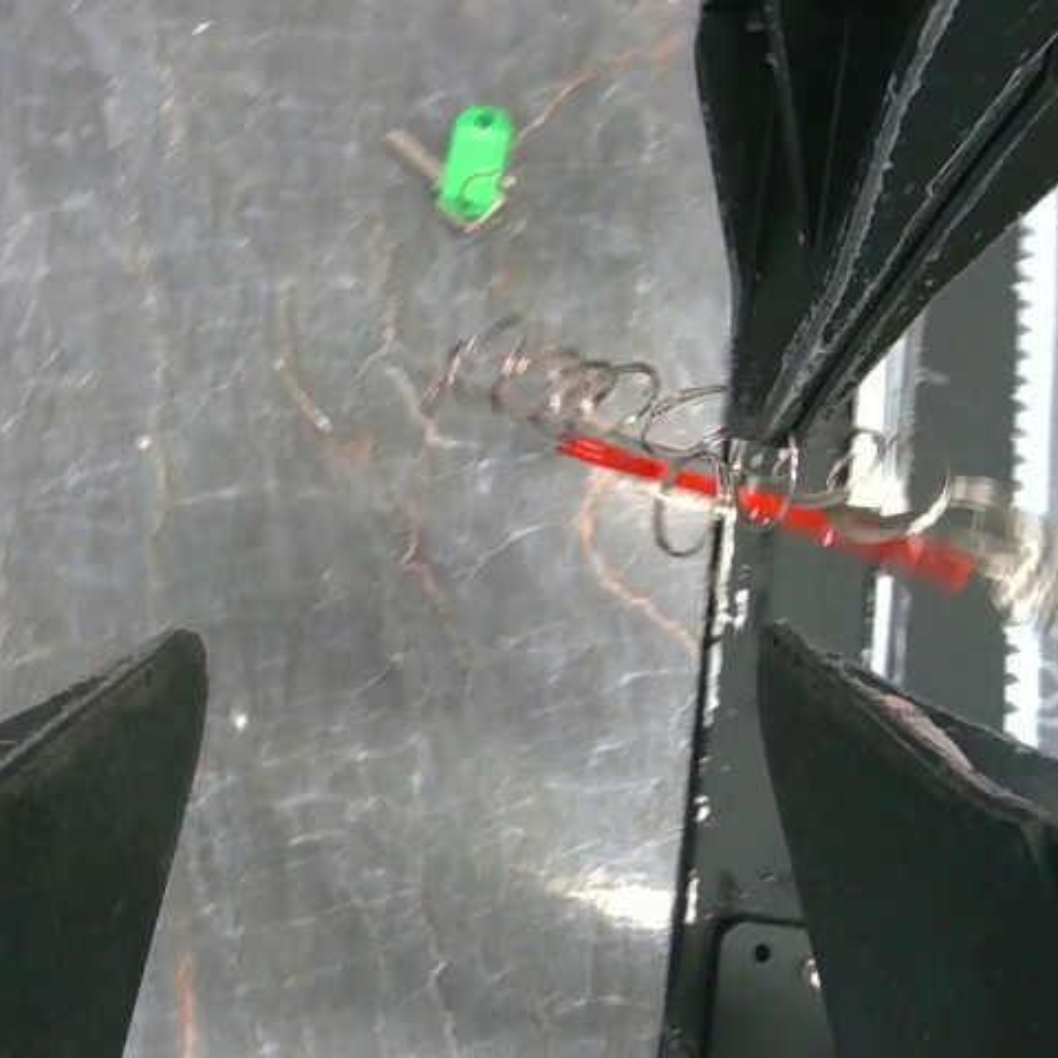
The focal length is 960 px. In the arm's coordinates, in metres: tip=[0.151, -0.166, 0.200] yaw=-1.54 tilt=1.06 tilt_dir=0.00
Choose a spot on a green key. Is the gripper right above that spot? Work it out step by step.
Green key: pixel (470, 192)
Where the gripper would land: (452, 682)
Offset right in the picture ≈ 0.007 m
Offset up in the picture ≈ 0.186 m
Picture right, in the arm's axes = (cos(yaw), sin(yaw)) = (cos(-1.54), sin(-1.54)) = (0.031, -1.000)
Picture up, in the arm's axes = (-sin(yaw), cos(yaw)) = (1.000, 0.031)
Move = offset right * picture right + offset up * picture up = 0.007 * (0.031, -1.000) + 0.186 * (1.000, 0.031) = (0.186, -0.001) m
Target = tip + move = (0.151, -0.166) + (0.186, -0.001) = (0.337, -0.167) m
Distance to move = sqrt(0.186^2 + (-0.001)^2) = 0.186 m
Lined up (within 0.02 m)? 0.186 >= 0.02, so no
